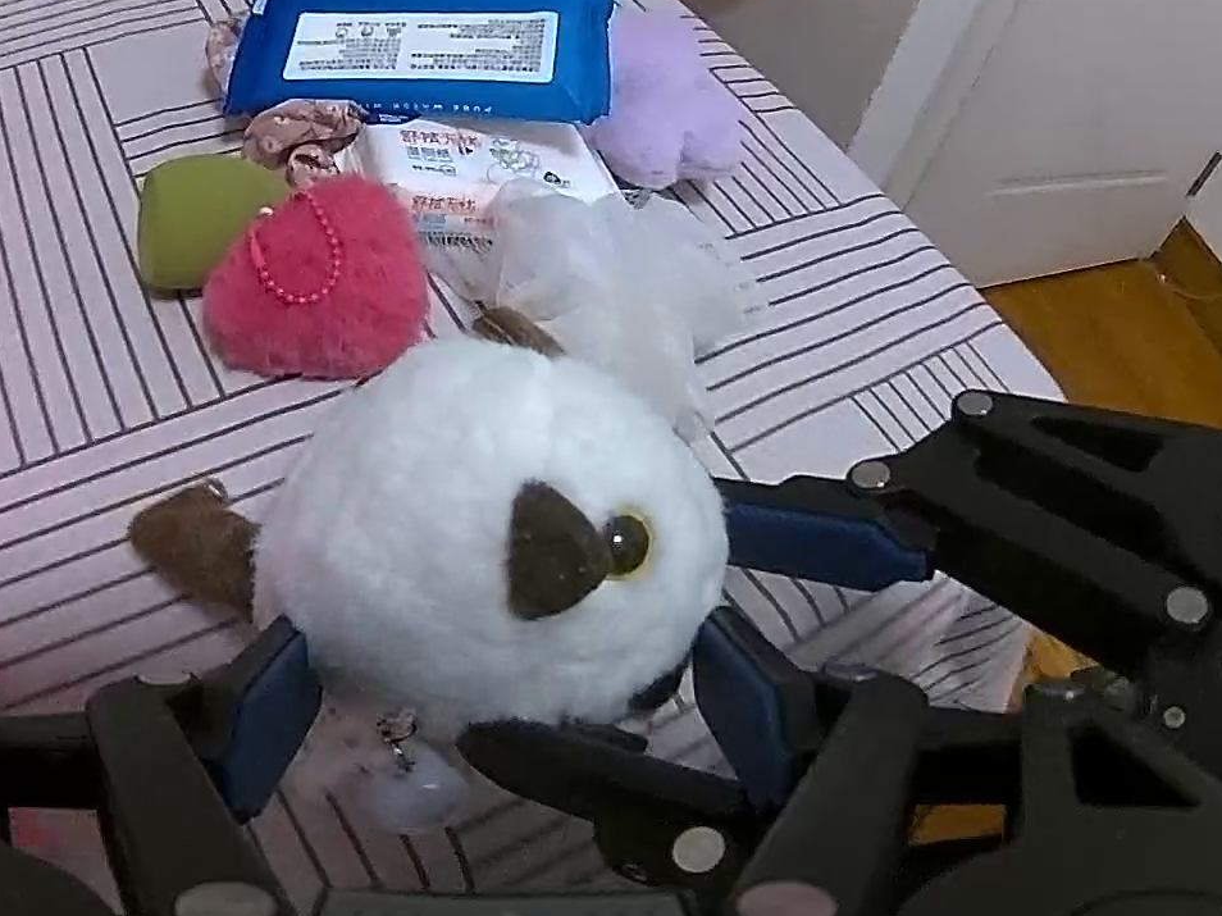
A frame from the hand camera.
Is the red plush more than 5 cm wide from edge to edge? Yes or no?
=> yes
If the blue wipes pack at pixel <442, 24> marks the destination, how far should the white plush toy at pixel <492, 538> travel left/right, up/down and forward/back as the camera sees it?
=> 1.8 cm to the left, then 14.7 cm up, then 17.6 cm forward
Can you confirm whether the white plush toy is wider than 5 cm? Yes or no?
=> yes
How does the red plush compare with the white plush toy in distance from the camera? Answer closer or farther.
=> farther
which way should the red plush move sideways to be horizontally centered in the image? one word please.
=> right
